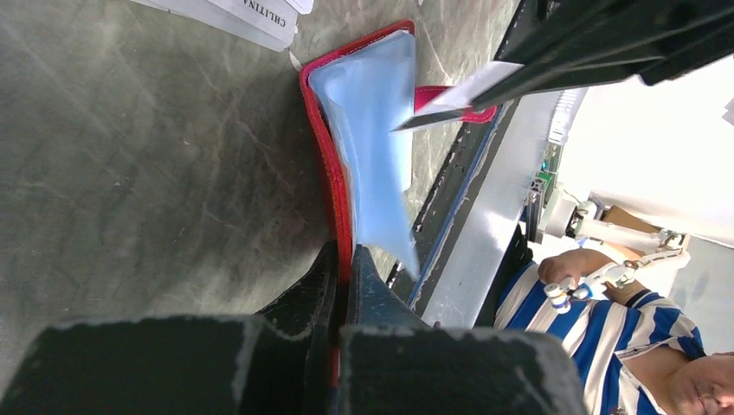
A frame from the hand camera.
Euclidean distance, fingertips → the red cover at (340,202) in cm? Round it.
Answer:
4 cm
